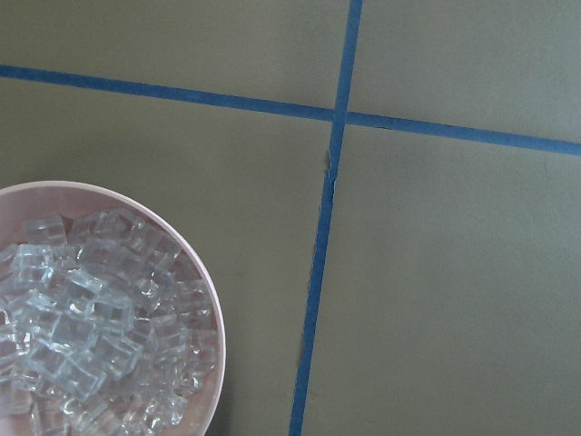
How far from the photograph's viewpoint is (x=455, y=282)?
342mm

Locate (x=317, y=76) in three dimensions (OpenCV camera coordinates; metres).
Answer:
(0.021, -0.115, 0.344)

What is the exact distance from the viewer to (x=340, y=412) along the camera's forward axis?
341 mm

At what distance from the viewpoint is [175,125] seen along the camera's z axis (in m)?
0.345

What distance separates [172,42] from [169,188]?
0.121 metres

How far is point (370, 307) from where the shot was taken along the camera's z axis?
34.2 cm

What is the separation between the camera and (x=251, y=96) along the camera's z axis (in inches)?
13.57

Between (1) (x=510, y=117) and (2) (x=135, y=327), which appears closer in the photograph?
(2) (x=135, y=327)

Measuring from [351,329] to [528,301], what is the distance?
14.6cm

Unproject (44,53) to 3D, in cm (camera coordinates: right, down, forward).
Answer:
(-20.5, -13.6, 34.7)

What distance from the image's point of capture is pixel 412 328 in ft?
1.120

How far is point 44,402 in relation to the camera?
0.296 metres

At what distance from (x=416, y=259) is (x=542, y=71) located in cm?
18.6

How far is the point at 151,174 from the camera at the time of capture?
13.55 inches

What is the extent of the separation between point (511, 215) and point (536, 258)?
0.040 m

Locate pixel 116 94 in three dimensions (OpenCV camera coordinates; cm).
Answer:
(-14.4, -10.1, 34.6)

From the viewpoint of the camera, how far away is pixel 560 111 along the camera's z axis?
0.342 meters

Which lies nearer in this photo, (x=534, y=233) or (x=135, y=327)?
(x=135, y=327)

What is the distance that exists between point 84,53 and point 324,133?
209 mm

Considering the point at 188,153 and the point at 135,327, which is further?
the point at 188,153

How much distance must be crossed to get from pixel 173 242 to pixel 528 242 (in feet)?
0.914
